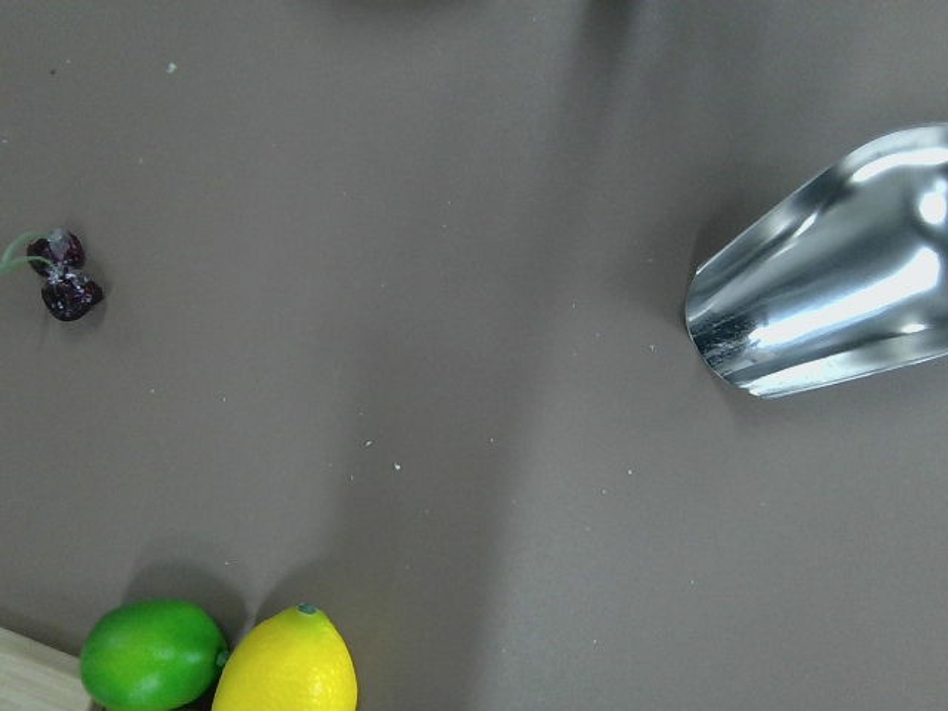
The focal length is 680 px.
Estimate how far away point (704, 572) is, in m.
0.338
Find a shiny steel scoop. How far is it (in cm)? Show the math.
Pixel: (827, 295)
Opposite edges: (807, 184), (855, 377)
Size in pixels = sqrt((855 - 807)**2 + (377 - 184)**2) = 199 px
Physical size ~ 9.2 cm
Depth = focal length * physical size / size in pixels = 680 * 9.2 / 199 = 31.4 cm
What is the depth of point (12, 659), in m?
0.369
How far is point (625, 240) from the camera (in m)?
0.341
